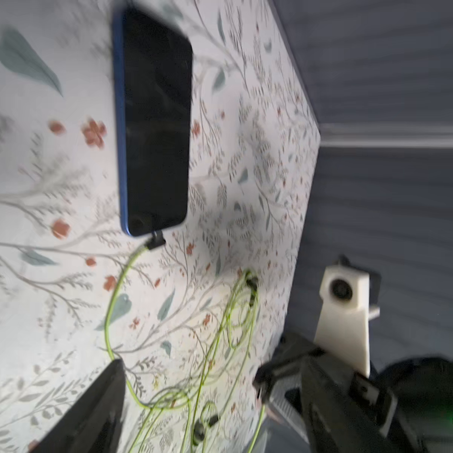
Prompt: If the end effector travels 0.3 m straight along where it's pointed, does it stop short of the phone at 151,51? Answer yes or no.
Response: No.

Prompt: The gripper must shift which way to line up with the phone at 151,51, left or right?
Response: The phone at 151,51? left.

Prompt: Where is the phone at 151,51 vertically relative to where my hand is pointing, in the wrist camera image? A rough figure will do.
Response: That's 0.11 m up, gripper frame.

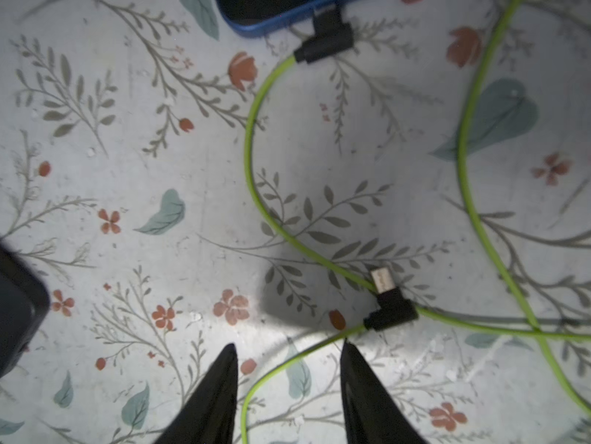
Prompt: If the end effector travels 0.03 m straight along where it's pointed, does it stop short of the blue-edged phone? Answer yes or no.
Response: Yes.

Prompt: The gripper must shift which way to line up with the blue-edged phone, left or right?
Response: The blue-edged phone? left.

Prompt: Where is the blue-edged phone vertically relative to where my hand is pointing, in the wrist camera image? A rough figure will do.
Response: That's 0.11 m up, gripper frame.

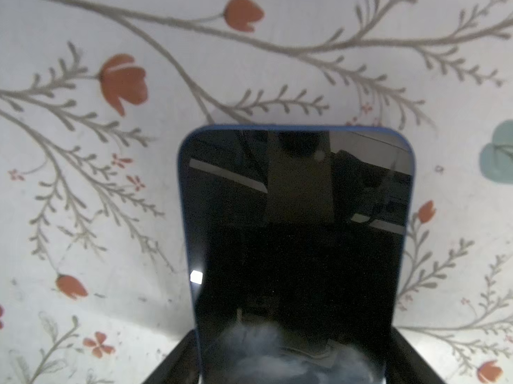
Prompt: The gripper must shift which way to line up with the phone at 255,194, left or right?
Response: The phone at 255,194? left.

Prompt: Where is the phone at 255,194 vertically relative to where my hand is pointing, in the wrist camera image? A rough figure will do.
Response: That's 0.06 m up, gripper frame.

